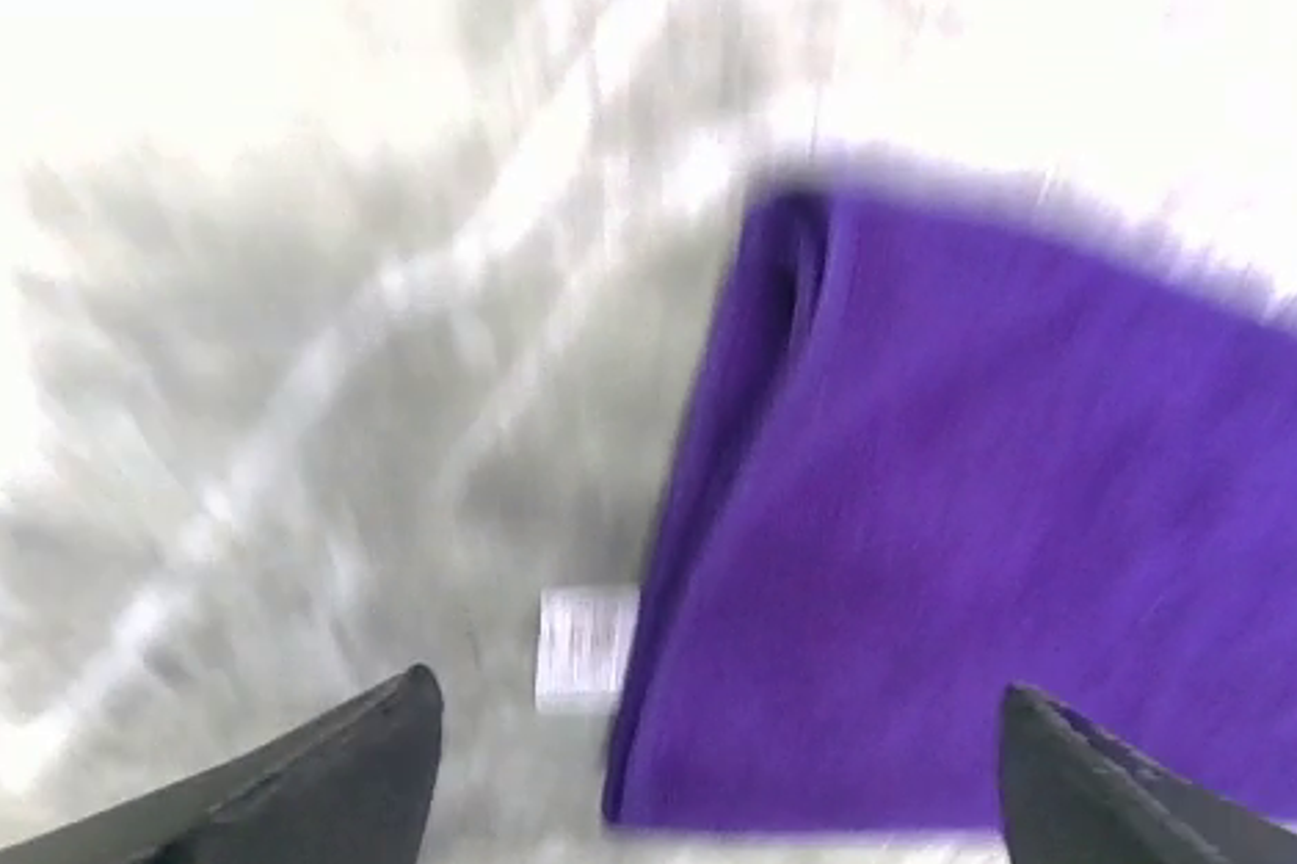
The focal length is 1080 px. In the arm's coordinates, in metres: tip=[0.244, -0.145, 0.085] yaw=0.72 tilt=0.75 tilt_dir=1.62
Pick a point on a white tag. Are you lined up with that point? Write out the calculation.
White tag: at (586, 622)
Going straight down, the gripper lands at: (529, 553)
Offset right in the picture ≈ 0.012 m
Offset up in the picture ≈ -0.017 m
Picture right, in the arm's axes = (cos(yaw), sin(yaw)) = (cos(0.72), sin(0.72)) = (0.752, 0.659)
Picture up, in the arm's axes = (-sin(yaw), cos(yaw)) = (-0.659, 0.752)
Move = offset right * picture right + offset up * picture up = 0.012 * (0.752, 0.659) + (-0.017) * (-0.659, 0.752) = (0.020, -0.005) m
Goal = tip + move = (0.244, -0.145) + (0.020, -0.005) = (0.264, -0.150) m
Distance to move = sqrt(0.020^2 + (-0.005)^2) = 0.021 m
Lined up (within 0.02 m)? 0.021 >= 0.02, so no
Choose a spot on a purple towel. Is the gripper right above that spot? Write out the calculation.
Purple towel: at (986, 459)
Going straight down, the gripper lands at: (529, 553)
Offset right in the picture ≈ 0.101 m
Offset up in the picture ≈ 0.012 m
Picture right, in the arm's axes = (cos(yaw), sin(yaw)) = (cos(0.72), sin(0.72)) = (0.752, 0.659)
Picture up, in the arm's axes = (-sin(yaw), cos(yaw)) = (-0.659, 0.752)
Move = offset right * picture right + offset up * picture up = 0.101 * (0.752, 0.659) + 0.012 * (-0.659, 0.752) = (0.068, 0.076) m
Goal = tip + move = (0.244, -0.145) + (0.068, 0.076) = (0.312, -0.069) m
Distance to move = sqrt(0.068^2 + 0.076^2) = 0.102 m
Lined up (within 0.02 m)? 0.102 >= 0.02, so no
